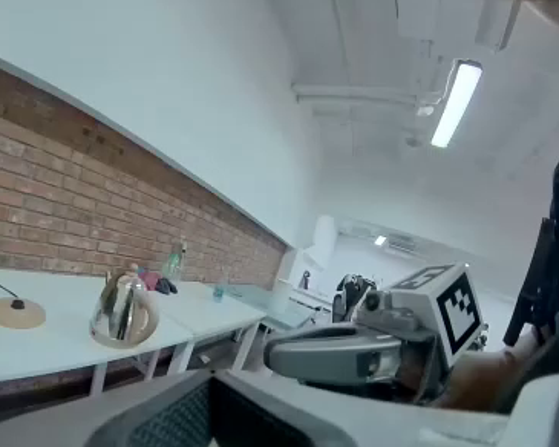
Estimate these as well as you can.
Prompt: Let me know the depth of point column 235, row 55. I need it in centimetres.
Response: 139 centimetres.

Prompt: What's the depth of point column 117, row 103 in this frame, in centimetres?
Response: 73 centimetres.

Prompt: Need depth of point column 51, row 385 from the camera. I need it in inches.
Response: 24 inches.

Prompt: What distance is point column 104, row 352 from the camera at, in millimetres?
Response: 401 millimetres.

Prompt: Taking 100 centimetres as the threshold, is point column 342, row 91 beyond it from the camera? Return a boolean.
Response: True

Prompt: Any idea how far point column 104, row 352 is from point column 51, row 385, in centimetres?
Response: 86 centimetres.

